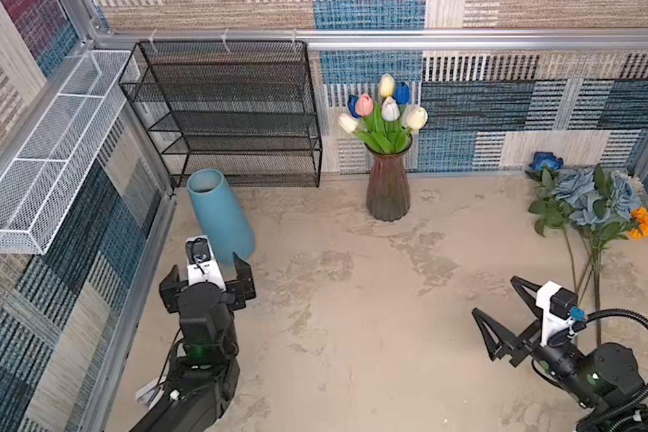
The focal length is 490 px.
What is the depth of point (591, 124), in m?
1.19
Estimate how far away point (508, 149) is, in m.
1.24
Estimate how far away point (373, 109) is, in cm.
96.2
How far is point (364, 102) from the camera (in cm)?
92.7
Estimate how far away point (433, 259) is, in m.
1.09
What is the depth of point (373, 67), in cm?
105.7
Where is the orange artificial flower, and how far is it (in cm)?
(645, 226), 109.8 cm
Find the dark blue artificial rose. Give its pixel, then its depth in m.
(542, 160), 1.210 m
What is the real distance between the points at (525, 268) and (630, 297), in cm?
21.8
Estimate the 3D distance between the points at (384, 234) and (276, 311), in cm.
28.9
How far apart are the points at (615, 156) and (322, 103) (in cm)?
75.6
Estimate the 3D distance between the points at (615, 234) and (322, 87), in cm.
72.4
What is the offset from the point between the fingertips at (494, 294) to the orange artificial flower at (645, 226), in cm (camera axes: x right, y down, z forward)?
40.7, -10.7, 31.5
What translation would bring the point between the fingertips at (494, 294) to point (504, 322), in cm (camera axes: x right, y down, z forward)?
0.0, 3.3, -6.4
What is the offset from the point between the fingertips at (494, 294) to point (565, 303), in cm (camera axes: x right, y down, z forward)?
6.6, -0.6, -12.8
